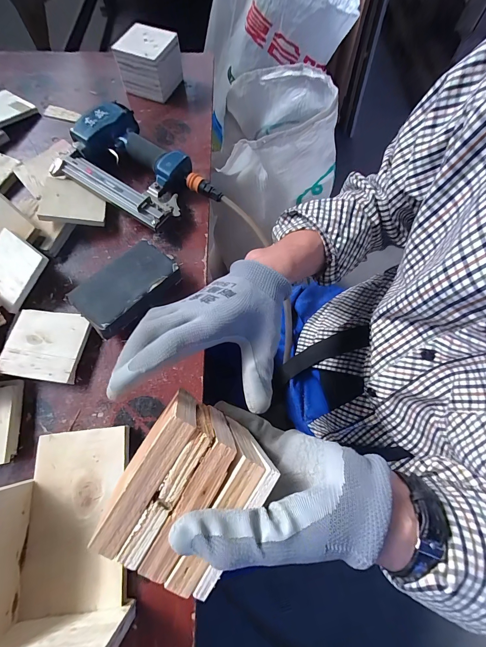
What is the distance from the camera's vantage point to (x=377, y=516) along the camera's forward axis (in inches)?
7.10

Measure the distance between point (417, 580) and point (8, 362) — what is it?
1.503 feet

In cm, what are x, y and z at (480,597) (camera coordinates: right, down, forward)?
(15.1, 17.5, 18.2)

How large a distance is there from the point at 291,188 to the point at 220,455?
0.506 metres

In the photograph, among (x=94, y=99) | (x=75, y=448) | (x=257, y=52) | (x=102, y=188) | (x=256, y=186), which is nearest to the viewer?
(x=75, y=448)

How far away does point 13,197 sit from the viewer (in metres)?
0.483

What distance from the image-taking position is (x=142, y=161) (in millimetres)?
492

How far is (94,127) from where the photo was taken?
0.460 meters

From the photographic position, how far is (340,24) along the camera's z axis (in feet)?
2.403

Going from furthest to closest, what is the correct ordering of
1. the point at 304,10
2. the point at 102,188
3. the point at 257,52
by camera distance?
the point at 257,52
the point at 304,10
the point at 102,188

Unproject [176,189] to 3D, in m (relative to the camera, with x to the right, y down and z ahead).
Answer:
(-0.113, -0.230, 0.489)

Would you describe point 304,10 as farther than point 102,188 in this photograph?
Yes

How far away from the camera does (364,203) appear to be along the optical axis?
346mm

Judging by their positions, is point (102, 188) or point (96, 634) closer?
point (96, 634)

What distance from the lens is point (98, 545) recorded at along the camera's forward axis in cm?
16.8

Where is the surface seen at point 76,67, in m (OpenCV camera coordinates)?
(-0.341, -0.525, 0.585)

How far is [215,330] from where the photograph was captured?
22.3 cm

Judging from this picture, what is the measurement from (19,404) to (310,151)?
566 millimetres

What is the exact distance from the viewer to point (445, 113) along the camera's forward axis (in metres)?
0.262

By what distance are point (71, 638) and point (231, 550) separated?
0.749 feet

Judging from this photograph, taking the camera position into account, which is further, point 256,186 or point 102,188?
point 256,186

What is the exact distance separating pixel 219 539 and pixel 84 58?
0.876 meters

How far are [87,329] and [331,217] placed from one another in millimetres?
341
